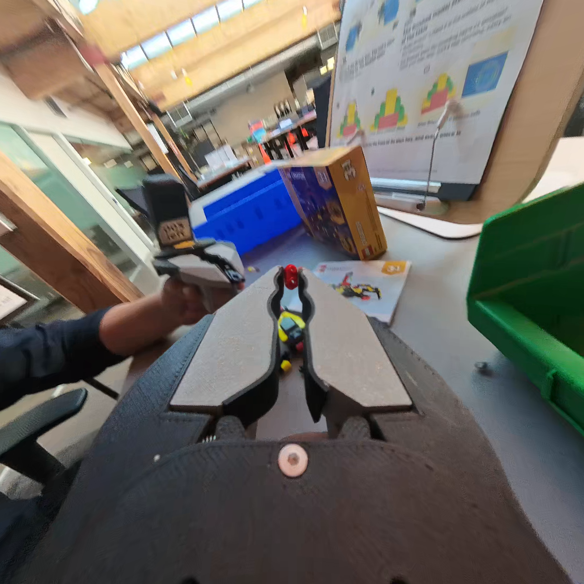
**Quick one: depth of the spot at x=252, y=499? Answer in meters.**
0.044 m

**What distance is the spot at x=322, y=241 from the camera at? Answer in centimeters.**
43.4 cm

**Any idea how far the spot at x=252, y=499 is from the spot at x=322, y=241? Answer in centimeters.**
41.4 cm

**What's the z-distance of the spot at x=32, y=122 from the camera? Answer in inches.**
136.2 in

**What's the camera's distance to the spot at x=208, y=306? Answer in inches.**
10.2 in

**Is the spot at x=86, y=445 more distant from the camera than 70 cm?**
yes

